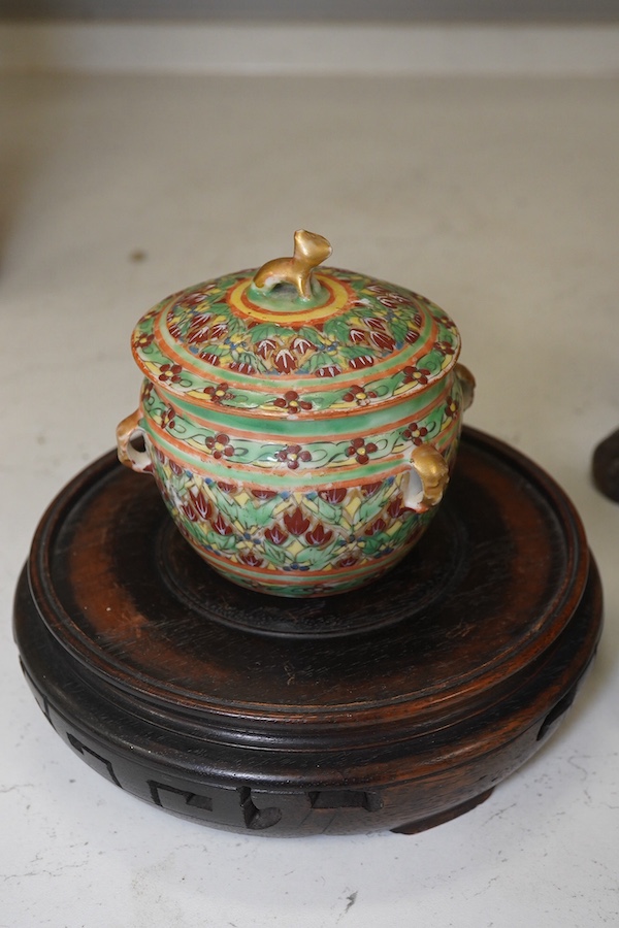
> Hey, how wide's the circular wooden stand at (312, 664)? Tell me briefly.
18.4 centimeters wide.
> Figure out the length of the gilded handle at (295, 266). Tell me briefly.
close to 2.6 centimeters
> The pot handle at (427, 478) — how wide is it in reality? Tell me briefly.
roughly 1.2 centimeters
